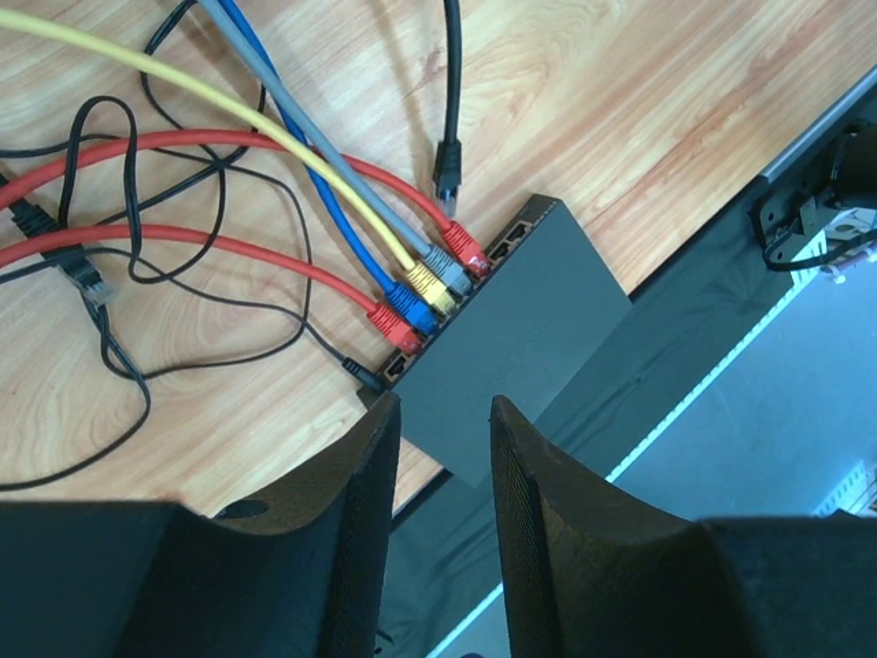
- find the forward offset of the red plug @ [391, 325] from the fingertips along the gripper's pointing direction
Give it in centimetres. A rough figure will do.
- Estimated 11 cm.
- how far ahead along the gripper direction is the yellow plug @ [425, 281]
Give it in centimetres. A rough figure will do.
- Roughly 12 cm ahead of the tips.
- how much do we shift the wrist sideways to center the fingers on the yellow plug @ [425, 281]
Give it in centimetres. A rough figure will do.
- Roughly 1 cm left for the yellow plug @ [425, 281].
- side-to-side offset of the red plug @ [391, 325] from fingertips
Give it in centimetres. A rough figure will do.
- Just about 3 cm left.
